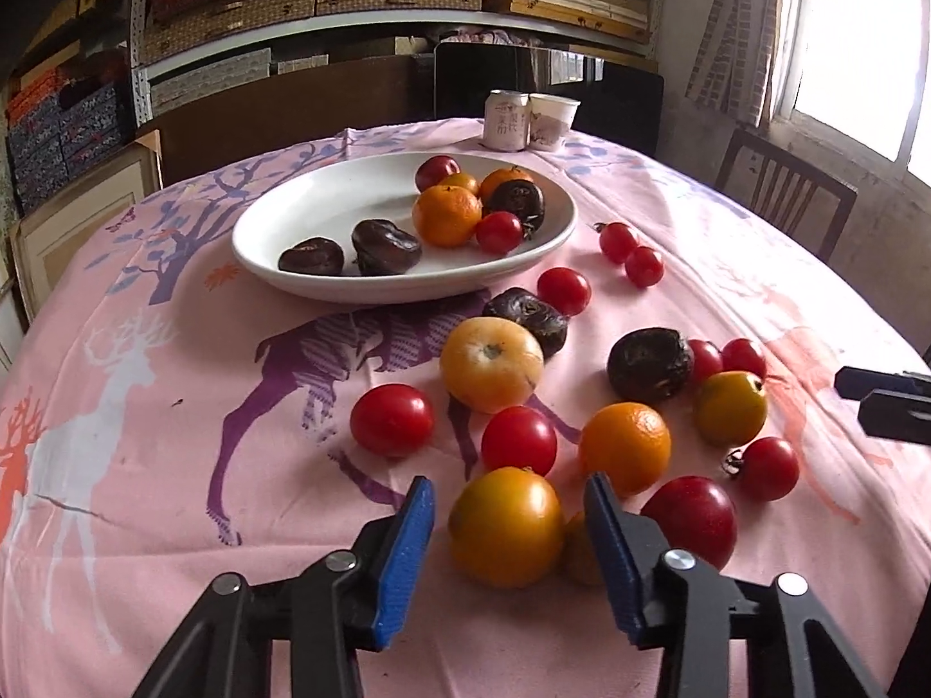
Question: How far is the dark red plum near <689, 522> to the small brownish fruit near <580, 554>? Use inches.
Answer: 1.5 inches or so.

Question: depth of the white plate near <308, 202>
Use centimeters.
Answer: Around 28.6 centimeters.

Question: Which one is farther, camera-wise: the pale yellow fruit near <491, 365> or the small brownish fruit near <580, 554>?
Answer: The pale yellow fruit lies farther out.

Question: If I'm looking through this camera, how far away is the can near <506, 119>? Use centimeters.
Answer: About 45.6 centimeters.

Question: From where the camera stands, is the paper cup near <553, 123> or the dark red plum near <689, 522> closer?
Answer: The closer one is the dark red plum.

